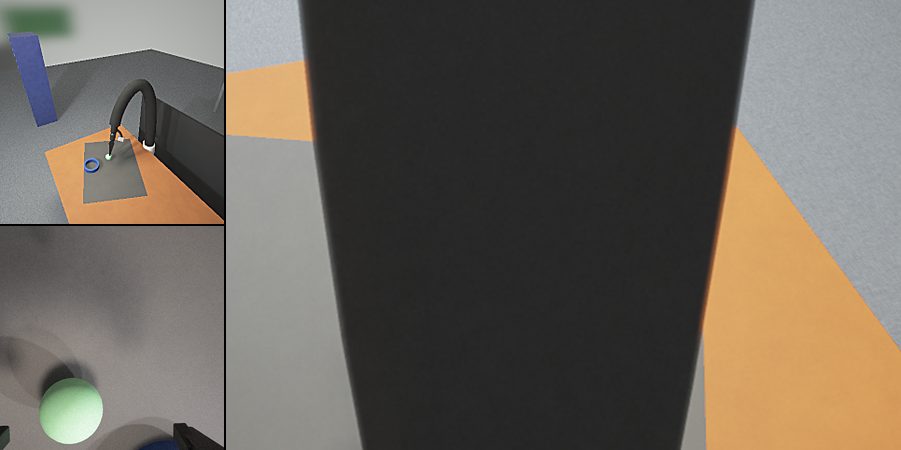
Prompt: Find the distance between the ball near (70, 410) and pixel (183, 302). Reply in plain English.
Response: From the ball near (70, 410) to pixel (183, 302) it is 11.7 cm.

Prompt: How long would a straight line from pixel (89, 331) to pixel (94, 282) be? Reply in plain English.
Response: The real-world distance between pixel (89, 331) and pixel (94, 282) is approximately 3.4 cm.

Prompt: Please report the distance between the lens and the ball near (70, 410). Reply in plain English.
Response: The ball near (70, 410) is at a depth of 13.0 cm.

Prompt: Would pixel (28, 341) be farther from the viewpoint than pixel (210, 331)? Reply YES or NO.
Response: NO.

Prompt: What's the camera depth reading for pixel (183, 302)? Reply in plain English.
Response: From the viewpoint of this photo, pixel (183, 302) is 18.1 cm away.

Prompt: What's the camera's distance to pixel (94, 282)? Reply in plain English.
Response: Measured from the camera, pixel (94, 282) is 15.7 cm away.

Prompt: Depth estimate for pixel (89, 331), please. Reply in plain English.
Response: Relative to the camera, pixel (89, 331) sits at a depth of 16.3 cm.

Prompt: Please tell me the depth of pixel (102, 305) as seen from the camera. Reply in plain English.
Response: Seen from the camera, pixel (102, 305) lies at a depth of 16.2 cm.

